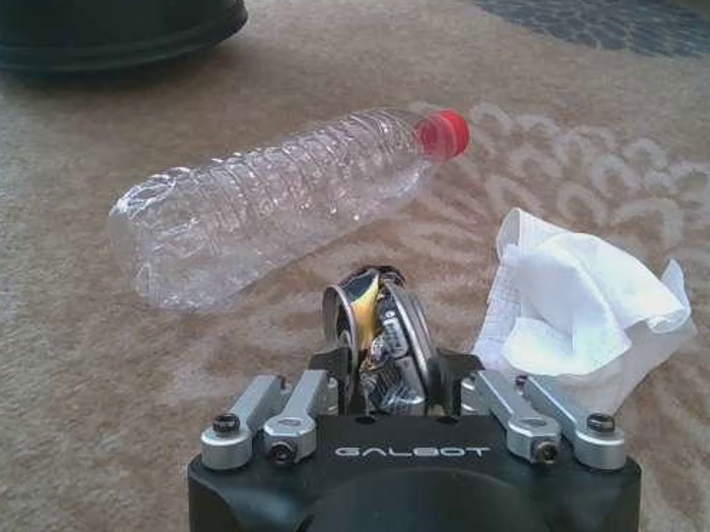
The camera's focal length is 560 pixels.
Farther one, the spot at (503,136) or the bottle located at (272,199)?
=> The spot at (503,136) is deeper.
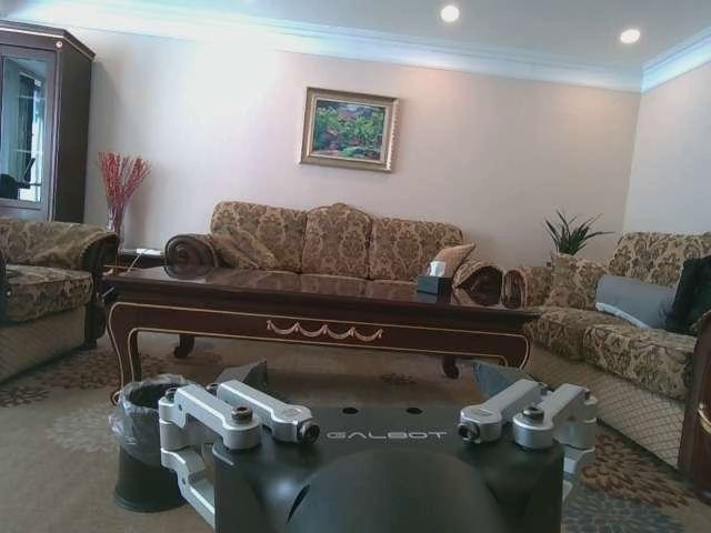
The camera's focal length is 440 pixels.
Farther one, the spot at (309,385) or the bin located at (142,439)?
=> The spot at (309,385) is deeper.
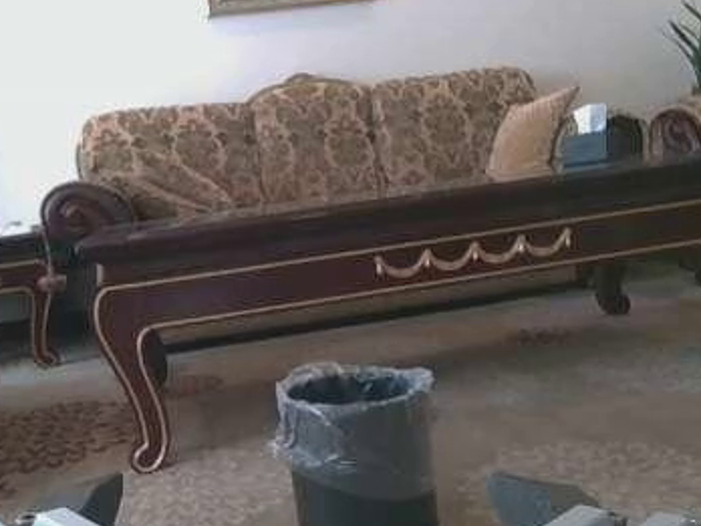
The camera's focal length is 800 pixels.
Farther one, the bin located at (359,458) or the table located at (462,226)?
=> The table is deeper.
